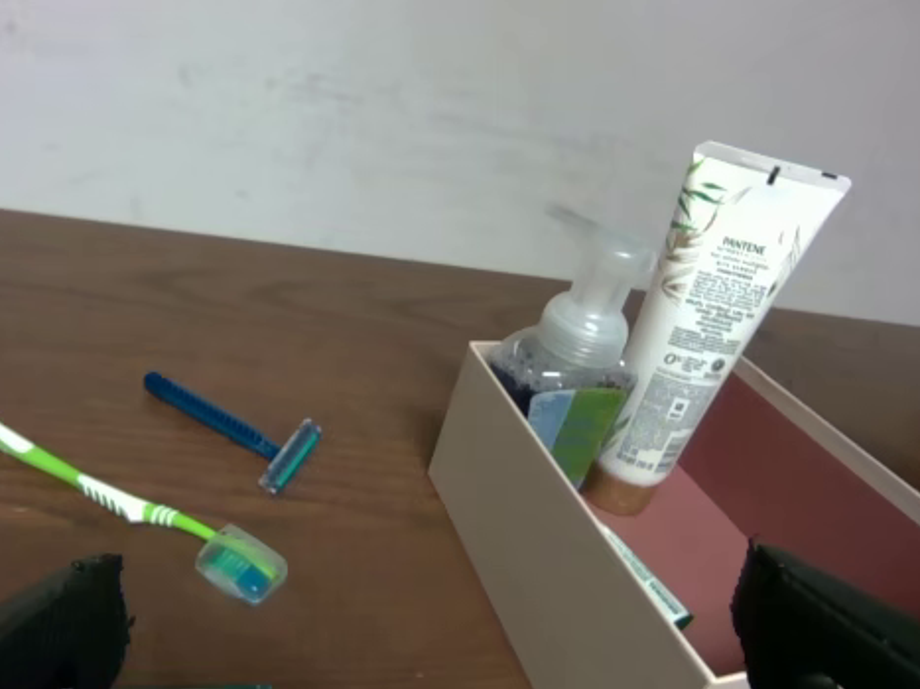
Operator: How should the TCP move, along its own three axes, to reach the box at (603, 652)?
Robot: Go 6.6cm right, 12.3cm down and 8.7cm forward.
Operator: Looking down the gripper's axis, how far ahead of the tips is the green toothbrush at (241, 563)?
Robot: 14.4cm forward.
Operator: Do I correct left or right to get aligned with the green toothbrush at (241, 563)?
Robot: Left, no doubt.
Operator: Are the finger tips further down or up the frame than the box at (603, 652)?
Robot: In the frame, the finger tips appear further up.
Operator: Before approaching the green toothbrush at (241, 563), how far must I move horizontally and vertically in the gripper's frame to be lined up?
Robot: Move the gripper 7.9cm left and 13.6cm down.
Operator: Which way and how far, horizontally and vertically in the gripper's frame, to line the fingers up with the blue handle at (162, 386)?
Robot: You'd move 15.3cm left and 11.1cm down.
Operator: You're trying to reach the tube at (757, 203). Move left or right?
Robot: From what I can see, right.
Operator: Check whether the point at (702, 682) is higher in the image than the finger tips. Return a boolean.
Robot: False.
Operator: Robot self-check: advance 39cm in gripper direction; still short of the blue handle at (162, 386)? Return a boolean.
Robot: False
